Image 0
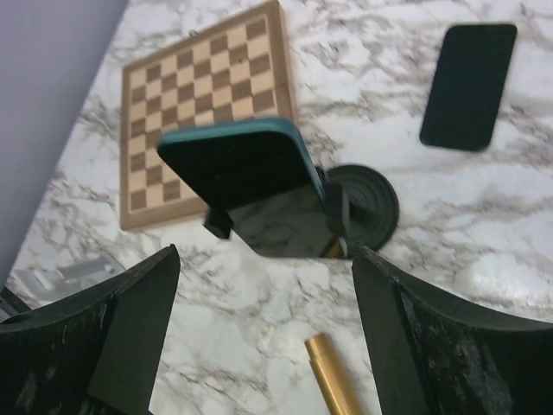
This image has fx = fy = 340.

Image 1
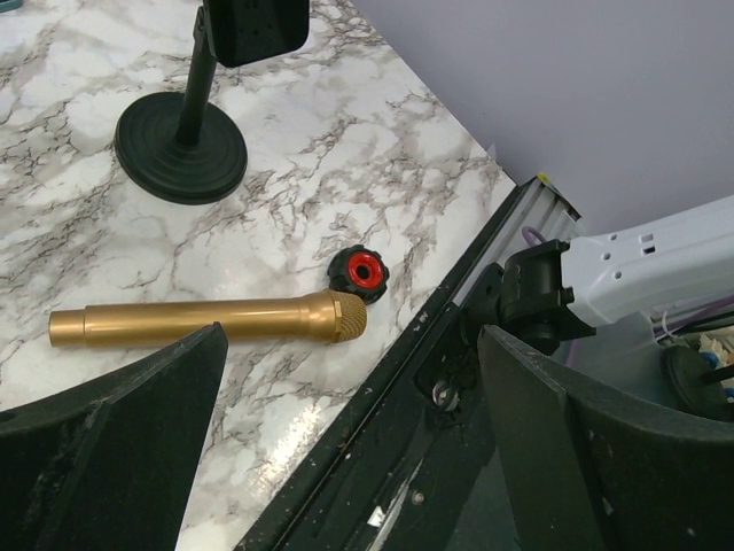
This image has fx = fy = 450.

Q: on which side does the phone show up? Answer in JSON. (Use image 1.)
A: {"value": "left"}
